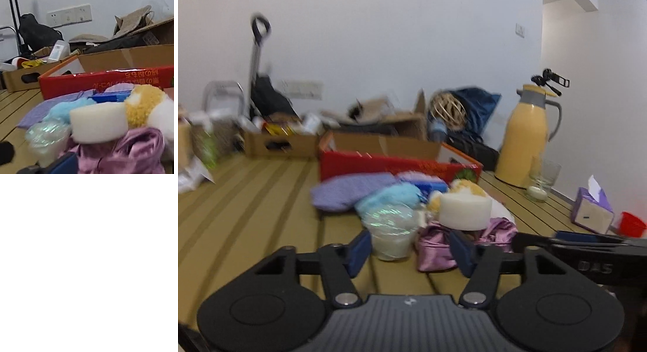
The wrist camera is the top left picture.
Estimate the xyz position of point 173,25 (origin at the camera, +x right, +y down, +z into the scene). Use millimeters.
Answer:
(280, -208, 721)

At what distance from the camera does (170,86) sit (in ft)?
1.271

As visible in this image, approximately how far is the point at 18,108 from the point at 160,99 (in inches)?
15.42

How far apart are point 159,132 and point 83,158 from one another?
0.283 ft

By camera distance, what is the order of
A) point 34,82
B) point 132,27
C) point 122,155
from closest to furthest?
1. point 122,155
2. point 34,82
3. point 132,27

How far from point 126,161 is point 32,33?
3.171ft

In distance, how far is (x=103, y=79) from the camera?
0.422 m

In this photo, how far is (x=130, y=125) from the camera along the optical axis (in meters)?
0.272

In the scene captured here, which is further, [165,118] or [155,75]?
[155,75]

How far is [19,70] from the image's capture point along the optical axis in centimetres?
69.1

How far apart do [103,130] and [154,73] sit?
20.2cm

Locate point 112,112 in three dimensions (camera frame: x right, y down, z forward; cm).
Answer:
(2.5, 2.5, 23.1)

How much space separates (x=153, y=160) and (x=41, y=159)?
0.473 ft

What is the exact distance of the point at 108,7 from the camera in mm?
1150

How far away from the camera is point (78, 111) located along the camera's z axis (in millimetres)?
237

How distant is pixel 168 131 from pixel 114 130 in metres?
0.059

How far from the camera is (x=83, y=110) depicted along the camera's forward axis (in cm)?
23.6

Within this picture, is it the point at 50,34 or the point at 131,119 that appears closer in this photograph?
the point at 131,119

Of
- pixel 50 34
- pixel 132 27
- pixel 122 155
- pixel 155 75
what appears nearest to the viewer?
pixel 122 155

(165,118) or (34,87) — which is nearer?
(165,118)

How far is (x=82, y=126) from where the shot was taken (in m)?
0.230

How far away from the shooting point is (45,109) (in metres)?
0.389

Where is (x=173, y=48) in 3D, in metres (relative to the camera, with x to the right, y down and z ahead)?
(0.221, -0.102, 0.574)
